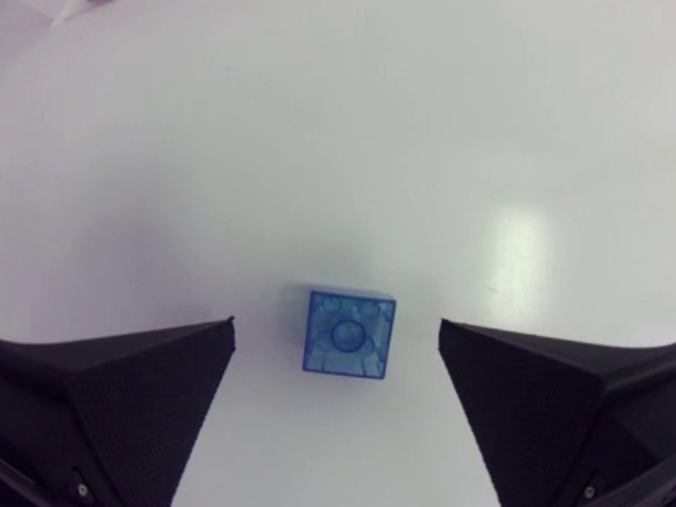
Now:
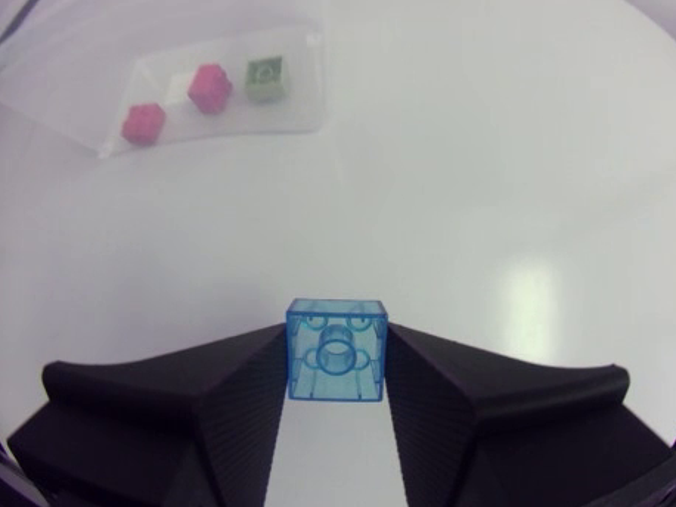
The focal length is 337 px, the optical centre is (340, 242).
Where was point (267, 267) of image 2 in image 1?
[235, 130]
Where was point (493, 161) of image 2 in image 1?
[549, 44]
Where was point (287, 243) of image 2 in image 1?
[267, 98]
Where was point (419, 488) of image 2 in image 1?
on the gripper
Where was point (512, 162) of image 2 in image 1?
[570, 53]
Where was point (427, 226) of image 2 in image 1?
[469, 96]
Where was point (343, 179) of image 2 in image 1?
[355, 25]
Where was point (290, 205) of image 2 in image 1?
[277, 51]
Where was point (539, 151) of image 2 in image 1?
[597, 51]
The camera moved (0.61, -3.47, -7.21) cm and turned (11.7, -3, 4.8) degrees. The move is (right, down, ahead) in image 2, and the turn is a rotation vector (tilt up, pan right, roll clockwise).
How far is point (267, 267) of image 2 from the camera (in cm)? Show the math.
In image 1: (235, 130)
Lens distortion: too large to triangulate
Depth ≈ 22.6 cm
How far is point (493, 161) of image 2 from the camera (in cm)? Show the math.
In image 1: (549, 44)
Lens distortion: too large to triangulate
Depth ≈ 23.3 cm
